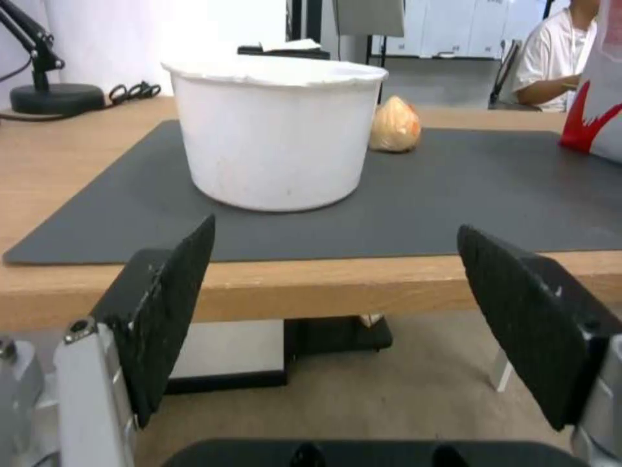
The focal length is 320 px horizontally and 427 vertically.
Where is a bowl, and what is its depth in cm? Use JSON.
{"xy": [275, 128], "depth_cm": 25.7}
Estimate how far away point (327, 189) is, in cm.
30.7
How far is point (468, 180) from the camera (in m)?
0.406
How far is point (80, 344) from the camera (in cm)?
7.2
